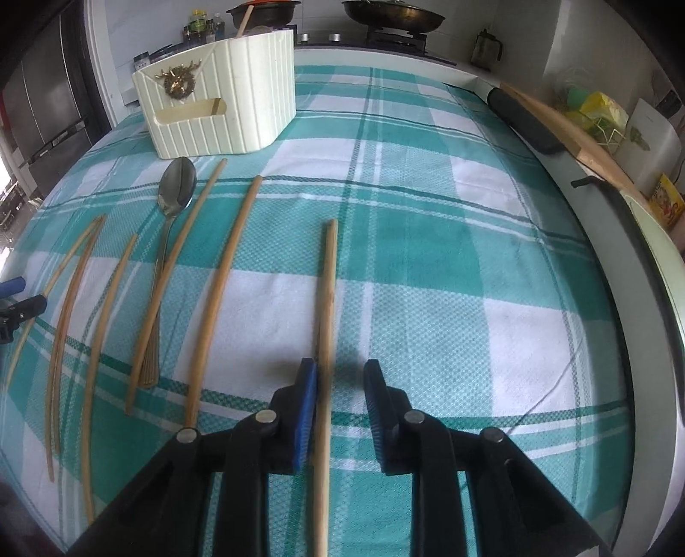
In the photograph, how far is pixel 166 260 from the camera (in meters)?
0.159

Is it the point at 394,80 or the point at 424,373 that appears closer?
the point at 424,373

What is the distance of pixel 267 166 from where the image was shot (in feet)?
0.709

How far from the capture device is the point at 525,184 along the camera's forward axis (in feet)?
0.766

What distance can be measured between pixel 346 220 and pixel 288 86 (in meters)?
0.197

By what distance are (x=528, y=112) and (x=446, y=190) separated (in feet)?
0.935

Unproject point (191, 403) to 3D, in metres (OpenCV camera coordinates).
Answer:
(-0.077, 0.056, 0.114)

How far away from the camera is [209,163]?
0.225m

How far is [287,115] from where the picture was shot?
25.2cm

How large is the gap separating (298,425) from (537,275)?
0.203 m

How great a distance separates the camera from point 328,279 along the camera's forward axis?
0.512 feet

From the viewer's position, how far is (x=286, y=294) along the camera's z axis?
15.1cm

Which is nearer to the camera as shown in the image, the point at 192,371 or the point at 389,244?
the point at 192,371

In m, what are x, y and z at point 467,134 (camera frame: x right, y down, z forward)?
(0.180, -0.225, 0.283)

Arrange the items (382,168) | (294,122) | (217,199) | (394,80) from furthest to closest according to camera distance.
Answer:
1. (394,80)
2. (294,122)
3. (382,168)
4. (217,199)

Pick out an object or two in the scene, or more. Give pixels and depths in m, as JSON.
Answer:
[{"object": "dark roll", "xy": [531, 120], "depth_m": 0.248}, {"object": "cream ribbed utensil holder", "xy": [223, 107], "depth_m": 0.182}, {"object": "teal checked cloth", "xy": [428, 256], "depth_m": 0.169}, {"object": "metal spoon", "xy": [175, 188], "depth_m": 0.182}]

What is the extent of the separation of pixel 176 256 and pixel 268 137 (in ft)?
0.524

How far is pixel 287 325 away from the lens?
14.2cm
